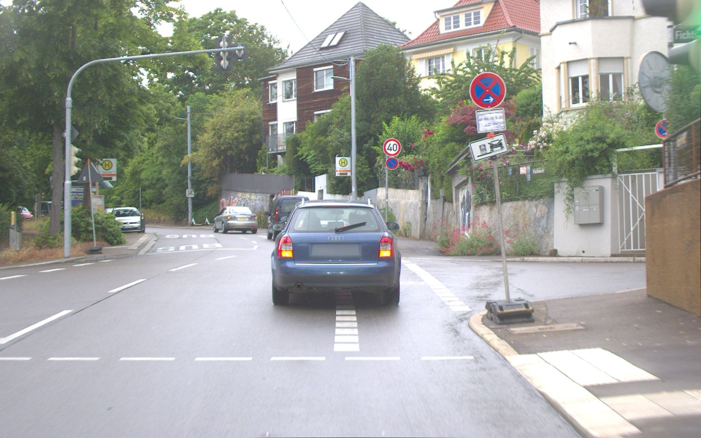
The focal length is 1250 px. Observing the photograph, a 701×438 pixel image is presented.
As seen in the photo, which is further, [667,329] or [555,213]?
[555,213]

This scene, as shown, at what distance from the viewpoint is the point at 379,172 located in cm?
6012

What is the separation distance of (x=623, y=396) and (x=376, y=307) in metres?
7.28

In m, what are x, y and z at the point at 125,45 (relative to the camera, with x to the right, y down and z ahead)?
(-6.98, -5.24, 39.10)

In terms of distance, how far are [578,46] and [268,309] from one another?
34946 millimetres

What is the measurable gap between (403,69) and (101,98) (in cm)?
2285

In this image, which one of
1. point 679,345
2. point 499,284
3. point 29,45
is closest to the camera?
point 679,345

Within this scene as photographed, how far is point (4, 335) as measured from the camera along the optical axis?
13.4 m

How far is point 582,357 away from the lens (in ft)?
36.4

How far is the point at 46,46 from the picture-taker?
122 feet

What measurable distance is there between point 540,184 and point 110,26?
17716mm

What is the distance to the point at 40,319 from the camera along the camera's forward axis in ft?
50.8

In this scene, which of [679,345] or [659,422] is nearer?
[659,422]

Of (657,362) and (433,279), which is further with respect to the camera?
(433,279)

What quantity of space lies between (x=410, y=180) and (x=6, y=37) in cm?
2062

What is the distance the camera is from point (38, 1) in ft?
125

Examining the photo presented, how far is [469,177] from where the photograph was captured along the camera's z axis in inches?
1482

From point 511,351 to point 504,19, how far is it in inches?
2541

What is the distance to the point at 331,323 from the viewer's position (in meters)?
14.9

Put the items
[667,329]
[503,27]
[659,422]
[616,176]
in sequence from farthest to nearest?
[503,27]
[616,176]
[667,329]
[659,422]

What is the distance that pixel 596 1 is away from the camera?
159 ft

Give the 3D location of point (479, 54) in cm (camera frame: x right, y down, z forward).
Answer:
(733, -885, 6960)

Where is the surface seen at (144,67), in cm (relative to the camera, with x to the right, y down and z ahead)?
(-707, -508, 4339)
